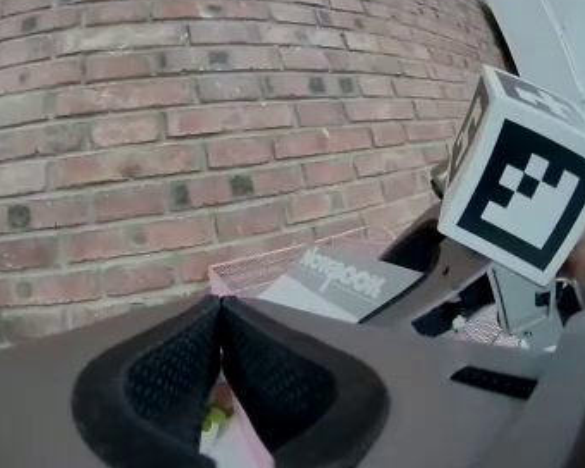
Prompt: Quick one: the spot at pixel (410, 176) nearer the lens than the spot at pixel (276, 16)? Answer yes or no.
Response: No

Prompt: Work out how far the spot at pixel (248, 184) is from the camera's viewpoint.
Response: The depth is 16.9 inches.

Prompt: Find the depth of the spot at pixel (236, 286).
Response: It's roughly 17.0 inches from the lens.

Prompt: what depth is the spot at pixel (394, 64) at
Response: That's 23.5 inches.

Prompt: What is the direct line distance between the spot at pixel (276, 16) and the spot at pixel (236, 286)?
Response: approx 21.4 inches

